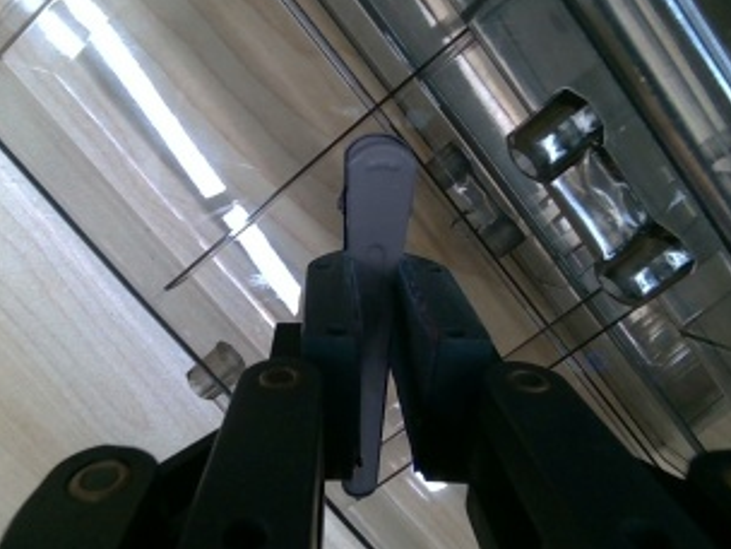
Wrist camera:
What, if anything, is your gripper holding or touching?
It is holding a slim, grey-purple object with a rounded end.
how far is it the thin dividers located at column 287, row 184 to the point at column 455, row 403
About 107 millimetres, straight-line.
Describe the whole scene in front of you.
Dark gripper jaws are closed around a slim, grey-purple object with a rounded end. Beyond it is a shiny, clear plastic structure with straight edges, thin divisions and moulded parts. A pale surface with a wood-grain look shows through and beside the clear plastic.
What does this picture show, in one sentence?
A dark gripper holds a slim, greyish object over what looks like a clear plastic tray or organiser on a light wood-grain surface.
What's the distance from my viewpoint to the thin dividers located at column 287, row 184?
166 millimetres or so.
